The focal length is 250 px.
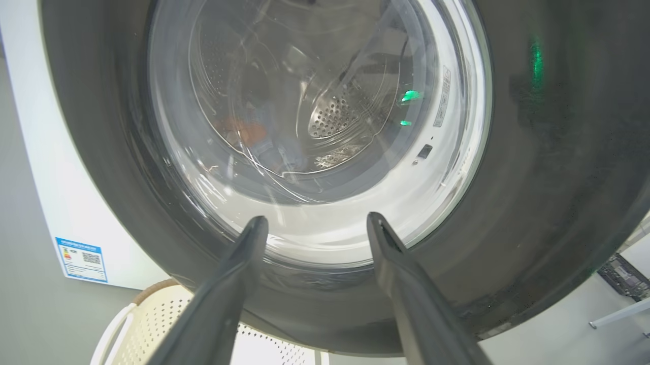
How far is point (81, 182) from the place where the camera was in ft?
1.05

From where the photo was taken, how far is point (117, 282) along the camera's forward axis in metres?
0.45

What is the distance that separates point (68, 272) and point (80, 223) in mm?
164

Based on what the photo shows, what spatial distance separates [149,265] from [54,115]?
0.28 meters

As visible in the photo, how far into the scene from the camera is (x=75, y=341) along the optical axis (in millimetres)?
383

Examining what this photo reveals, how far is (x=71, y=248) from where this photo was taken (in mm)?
393

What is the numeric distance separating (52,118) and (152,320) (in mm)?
314

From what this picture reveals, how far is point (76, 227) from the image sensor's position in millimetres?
366

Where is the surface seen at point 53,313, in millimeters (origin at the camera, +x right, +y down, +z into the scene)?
(-457, 236, 397)

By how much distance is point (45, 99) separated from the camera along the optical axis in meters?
0.26

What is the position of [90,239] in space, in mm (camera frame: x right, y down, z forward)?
(-364, 100, 382)

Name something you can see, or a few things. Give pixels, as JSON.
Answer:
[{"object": "bulging glass", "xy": [320, 127]}]

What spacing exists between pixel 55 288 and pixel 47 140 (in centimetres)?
32.4

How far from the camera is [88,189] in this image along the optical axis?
32.7 cm

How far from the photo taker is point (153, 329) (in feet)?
1.27
